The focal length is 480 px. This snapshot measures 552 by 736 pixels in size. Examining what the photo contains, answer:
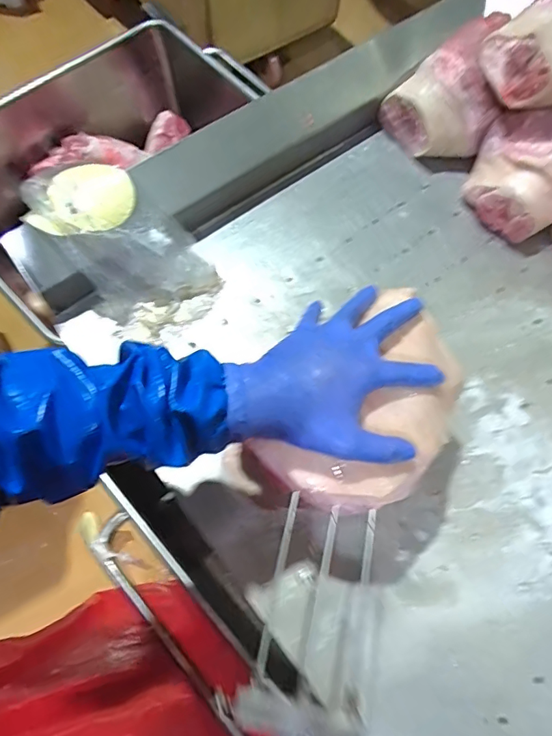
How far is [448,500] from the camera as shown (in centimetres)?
53.6

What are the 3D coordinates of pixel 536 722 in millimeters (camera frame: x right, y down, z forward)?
(247, 335, 454)

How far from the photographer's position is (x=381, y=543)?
1.685 feet

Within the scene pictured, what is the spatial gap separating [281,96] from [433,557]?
0.611 m

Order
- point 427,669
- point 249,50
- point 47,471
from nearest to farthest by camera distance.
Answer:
point 47,471
point 427,669
point 249,50

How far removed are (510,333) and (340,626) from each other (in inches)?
16.30

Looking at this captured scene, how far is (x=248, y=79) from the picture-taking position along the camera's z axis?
130.4 cm

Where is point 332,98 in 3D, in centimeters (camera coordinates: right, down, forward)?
(8.1, -39.0, 69.4)

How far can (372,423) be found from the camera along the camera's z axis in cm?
40.2

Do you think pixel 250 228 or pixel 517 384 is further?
pixel 250 228

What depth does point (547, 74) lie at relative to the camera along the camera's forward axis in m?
0.565

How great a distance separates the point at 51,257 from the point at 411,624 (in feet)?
1.893

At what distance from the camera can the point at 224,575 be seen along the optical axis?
1.113 m

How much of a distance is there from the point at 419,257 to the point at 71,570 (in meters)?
1.170

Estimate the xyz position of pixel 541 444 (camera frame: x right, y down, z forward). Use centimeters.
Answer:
(31.1, 9.0, 56.2)

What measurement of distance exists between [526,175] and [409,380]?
403mm

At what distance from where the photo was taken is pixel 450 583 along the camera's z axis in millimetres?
498

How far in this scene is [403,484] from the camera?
0.407 meters

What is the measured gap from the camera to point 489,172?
26.25 inches

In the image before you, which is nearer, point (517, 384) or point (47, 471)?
point (47, 471)

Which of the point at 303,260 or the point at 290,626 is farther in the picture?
the point at 303,260

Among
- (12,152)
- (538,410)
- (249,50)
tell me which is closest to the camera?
(538,410)

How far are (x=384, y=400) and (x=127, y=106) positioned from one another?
1238 mm
